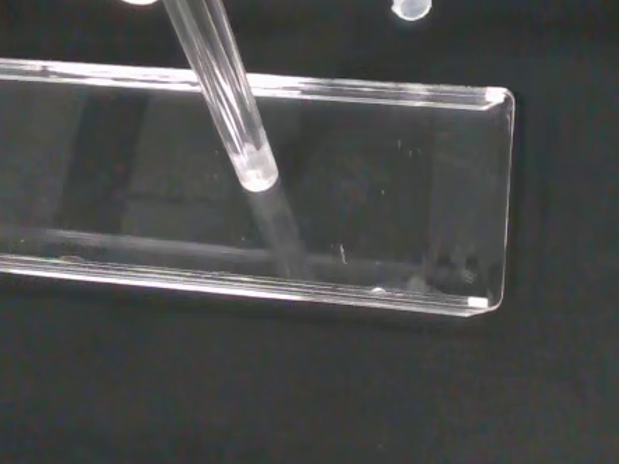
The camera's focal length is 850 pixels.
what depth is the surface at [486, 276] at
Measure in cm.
Approximately 32 centimetres.
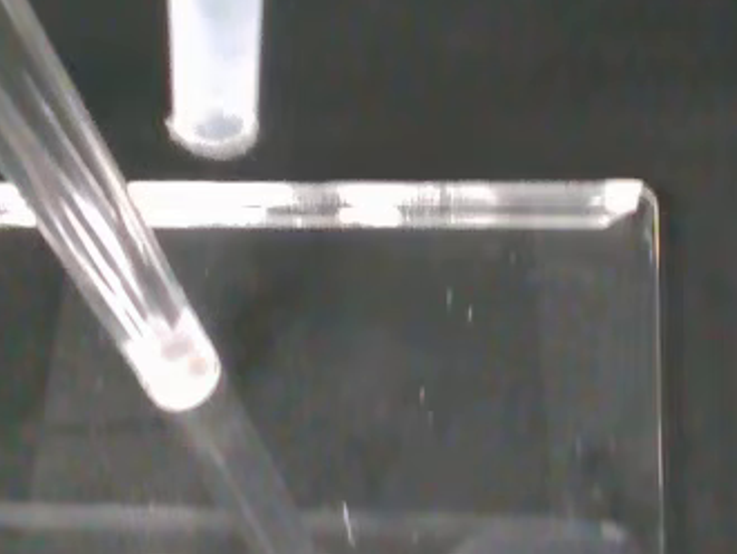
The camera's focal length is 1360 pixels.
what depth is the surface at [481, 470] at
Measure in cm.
Approximately 27 centimetres.
